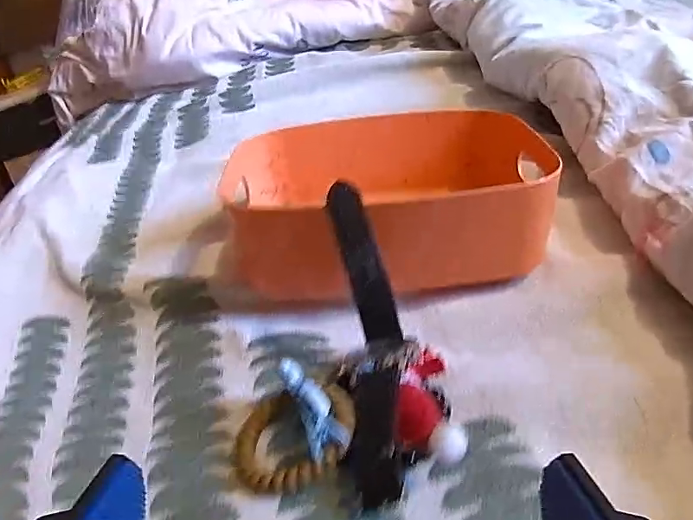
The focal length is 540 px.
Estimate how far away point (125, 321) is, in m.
0.355
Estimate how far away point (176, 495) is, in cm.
22.8
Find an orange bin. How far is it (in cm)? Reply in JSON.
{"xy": [414, 164], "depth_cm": 39.5}
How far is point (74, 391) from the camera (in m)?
0.314
